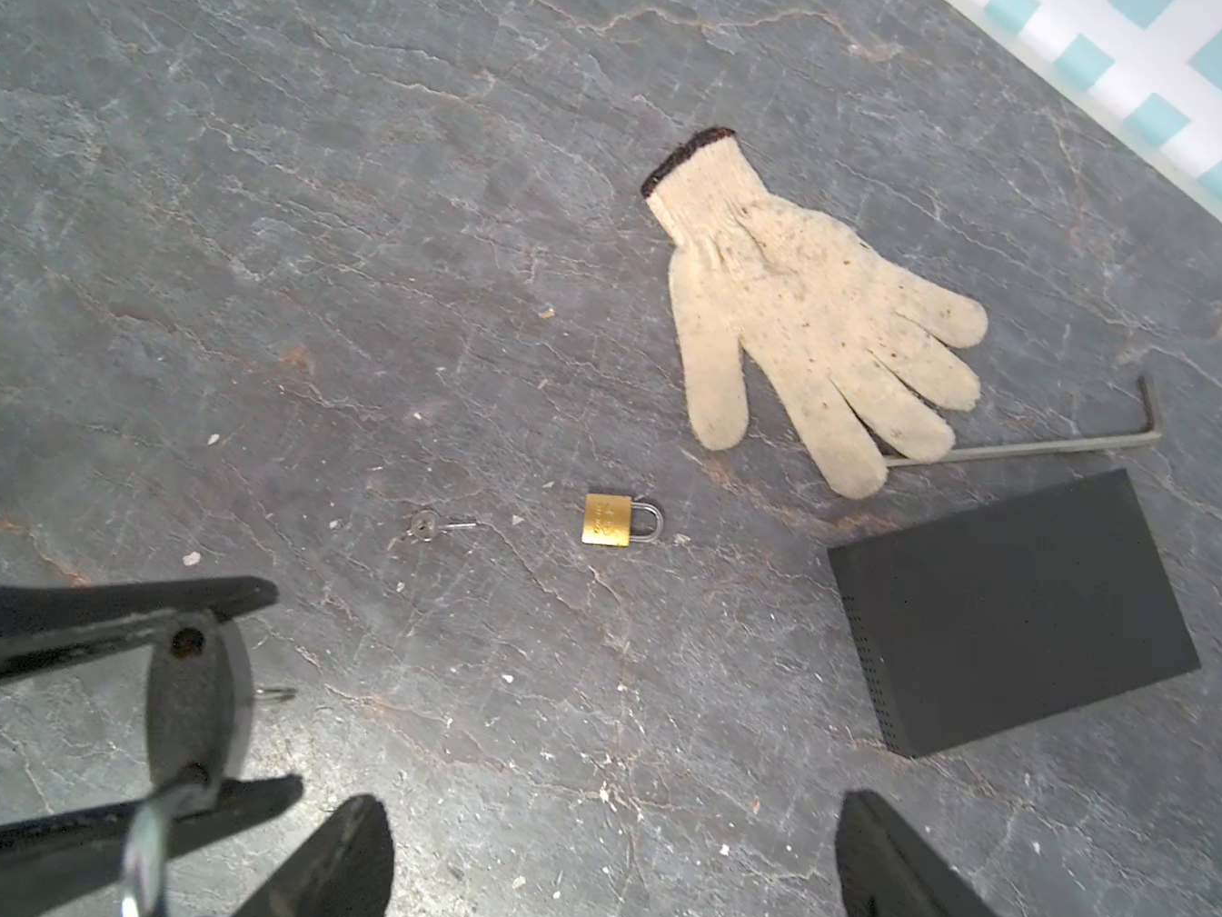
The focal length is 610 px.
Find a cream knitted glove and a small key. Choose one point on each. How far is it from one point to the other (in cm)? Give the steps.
Cream knitted glove: at (783, 284), depth ≈ 34.9 cm
Small key: at (425, 523), depth ≈ 32.3 cm
Gap across the image ≈ 23.4 cm
Depth gap = 34.9 - 32.3 = 2.6 cm
Distance = sqrt(gap across the image^2 + depth gap^2) = sqrt(23.4^2 + 2.6^2) = 23.5 cm
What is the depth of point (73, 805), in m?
0.289
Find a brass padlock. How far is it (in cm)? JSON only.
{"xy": [607, 527], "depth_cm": 31.7}
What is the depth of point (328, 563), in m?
0.317
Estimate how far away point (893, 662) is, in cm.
29.7
